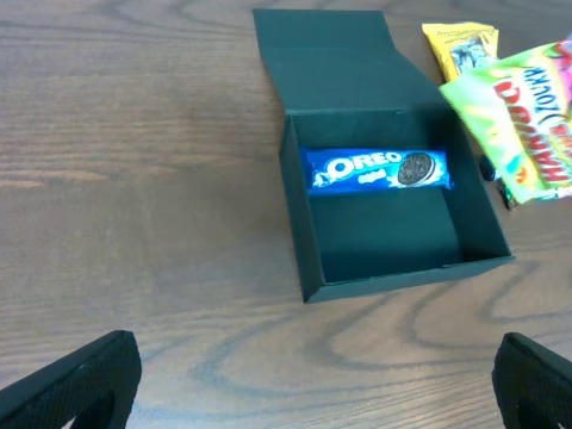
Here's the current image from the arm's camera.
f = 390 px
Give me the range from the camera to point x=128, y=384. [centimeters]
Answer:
Point x=128, y=384 sits about 9.4cm away.
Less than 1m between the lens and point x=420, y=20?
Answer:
yes
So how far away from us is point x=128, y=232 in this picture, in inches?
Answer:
Somewhere near 16.1in.
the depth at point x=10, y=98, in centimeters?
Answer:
45.3cm or so.
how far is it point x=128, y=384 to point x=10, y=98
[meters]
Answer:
0.482m or so.
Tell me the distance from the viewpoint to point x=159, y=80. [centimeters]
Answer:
It's 48.5cm away.
